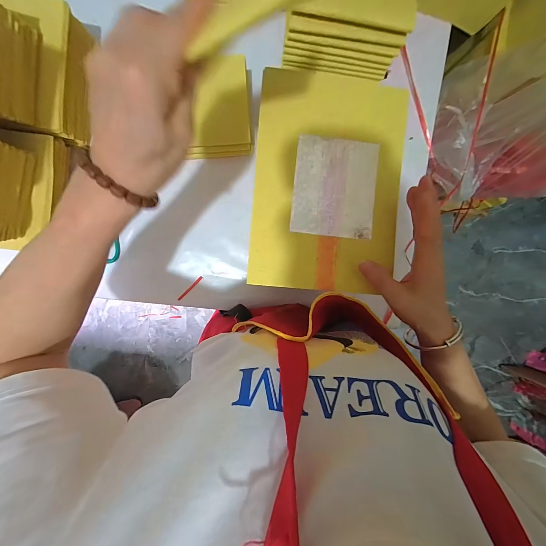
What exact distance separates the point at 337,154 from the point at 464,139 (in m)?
0.318

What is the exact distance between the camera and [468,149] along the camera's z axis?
446mm

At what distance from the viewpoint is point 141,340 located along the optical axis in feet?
4.370

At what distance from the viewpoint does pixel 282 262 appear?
0.272 meters

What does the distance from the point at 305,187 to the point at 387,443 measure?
0.235 m

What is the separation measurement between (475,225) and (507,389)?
1048 millimetres

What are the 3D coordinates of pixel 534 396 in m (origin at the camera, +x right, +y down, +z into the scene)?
(1.456, 0.687, 1.444)

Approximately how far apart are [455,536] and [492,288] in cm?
178.9

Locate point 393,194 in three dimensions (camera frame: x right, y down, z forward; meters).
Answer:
(0.134, -0.086, 0.287)

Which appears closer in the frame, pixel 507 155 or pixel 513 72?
pixel 513 72

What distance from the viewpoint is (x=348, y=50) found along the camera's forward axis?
0.371 m

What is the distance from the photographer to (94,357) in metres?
1.270

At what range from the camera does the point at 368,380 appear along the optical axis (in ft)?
0.649

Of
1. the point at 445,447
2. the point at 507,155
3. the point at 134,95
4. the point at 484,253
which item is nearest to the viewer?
the point at 134,95

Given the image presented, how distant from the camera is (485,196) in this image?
67.0cm

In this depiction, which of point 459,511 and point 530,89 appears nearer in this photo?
point 459,511

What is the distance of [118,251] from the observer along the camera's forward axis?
43.4 centimetres

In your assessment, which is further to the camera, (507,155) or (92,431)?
(507,155)

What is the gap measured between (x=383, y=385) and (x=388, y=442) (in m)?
0.039

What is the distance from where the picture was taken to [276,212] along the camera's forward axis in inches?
10.91

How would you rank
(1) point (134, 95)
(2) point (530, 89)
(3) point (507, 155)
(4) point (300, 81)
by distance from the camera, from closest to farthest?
(1) point (134, 95) → (4) point (300, 81) → (2) point (530, 89) → (3) point (507, 155)

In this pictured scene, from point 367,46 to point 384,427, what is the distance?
1.519ft

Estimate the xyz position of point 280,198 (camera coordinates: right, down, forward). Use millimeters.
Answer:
(8, -80, 278)
